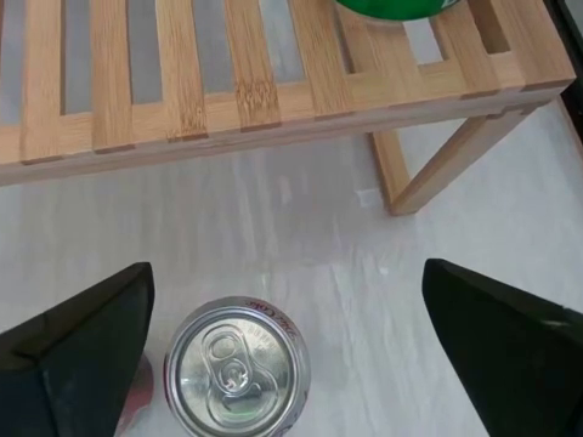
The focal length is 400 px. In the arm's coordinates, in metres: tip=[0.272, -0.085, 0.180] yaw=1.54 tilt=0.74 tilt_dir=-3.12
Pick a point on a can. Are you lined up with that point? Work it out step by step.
Can: at (236, 375)
Spot straight below the gripper: (282, 314)
Offset right in the picture ≈ -0.019 m
Offset up in the picture ≈ -0.025 m
Picture right, in the arm's axes = (cos(yaw), sin(yaw)) = (cos(1.54), sin(1.54)) = (0.031, 1.000)
Picture up, in the arm's axes = (-sin(yaw), cos(yaw)) = (-1.000, 0.031)
Move = offset right * picture right + offset up * picture up = -0.019 * (0.031, 1.000) + (-0.025) * (-1.000, 0.031) = (0.024, -0.020) m
Goal = tip + move = (0.272, -0.085) + (0.024, -0.020) = (0.296, -0.105) m
Length of the move = sqrt(0.024^2 + (-0.020)^2) = 0.031 m
Lined up (within 0.02 m)? 0.031 >= 0.02, so no
